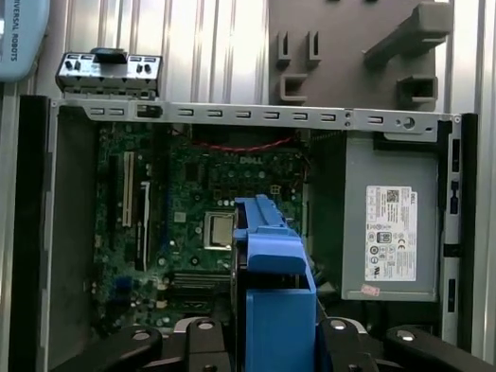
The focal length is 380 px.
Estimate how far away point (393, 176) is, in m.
0.31
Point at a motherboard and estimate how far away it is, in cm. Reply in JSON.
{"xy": [169, 185], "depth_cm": 44.0}
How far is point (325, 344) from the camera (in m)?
0.10
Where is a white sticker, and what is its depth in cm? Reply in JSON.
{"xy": [390, 254], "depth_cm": 30.5}
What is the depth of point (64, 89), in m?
0.33
